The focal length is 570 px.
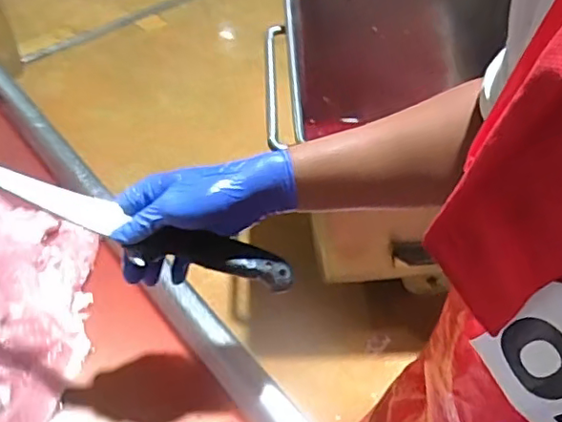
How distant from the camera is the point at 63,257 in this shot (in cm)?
68.7

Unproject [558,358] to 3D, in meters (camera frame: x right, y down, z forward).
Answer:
(0.108, 0.057, 0.223)

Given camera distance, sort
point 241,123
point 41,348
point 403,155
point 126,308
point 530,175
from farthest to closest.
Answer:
point 241,123
point 126,308
point 41,348
point 403,155
point 530,175

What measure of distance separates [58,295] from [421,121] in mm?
441

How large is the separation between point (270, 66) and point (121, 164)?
0.759 m

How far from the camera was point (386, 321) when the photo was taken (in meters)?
1.581

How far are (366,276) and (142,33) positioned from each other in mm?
1643

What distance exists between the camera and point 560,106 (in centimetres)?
17.5

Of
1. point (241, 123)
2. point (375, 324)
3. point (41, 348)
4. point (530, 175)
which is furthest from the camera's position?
point (241, 123)

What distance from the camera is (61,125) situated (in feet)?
6.656

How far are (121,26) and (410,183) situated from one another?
2383mm

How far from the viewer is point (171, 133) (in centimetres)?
206.5

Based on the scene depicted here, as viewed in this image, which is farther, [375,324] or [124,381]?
[375,324]

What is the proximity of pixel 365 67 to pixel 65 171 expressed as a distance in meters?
1.144

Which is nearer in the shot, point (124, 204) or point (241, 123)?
point (124, 204)

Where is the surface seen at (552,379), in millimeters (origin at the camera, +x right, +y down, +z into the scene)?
(108, 67, 229)

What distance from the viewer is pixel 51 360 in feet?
1.944

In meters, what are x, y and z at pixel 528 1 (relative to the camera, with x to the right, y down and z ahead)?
(0.111, -0.094, 0.259)

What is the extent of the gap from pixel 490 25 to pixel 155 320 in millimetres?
1475

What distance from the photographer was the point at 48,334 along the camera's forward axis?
0.604 meters

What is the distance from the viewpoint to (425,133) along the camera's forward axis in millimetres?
453

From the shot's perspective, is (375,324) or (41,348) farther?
(375,324)

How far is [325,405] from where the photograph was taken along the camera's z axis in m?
1.415
